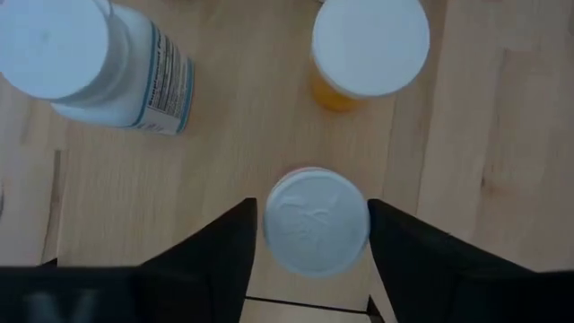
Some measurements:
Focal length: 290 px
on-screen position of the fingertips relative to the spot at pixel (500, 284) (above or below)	Above.
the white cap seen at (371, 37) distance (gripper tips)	2.8 inches.
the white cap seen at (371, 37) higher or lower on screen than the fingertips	Higher.
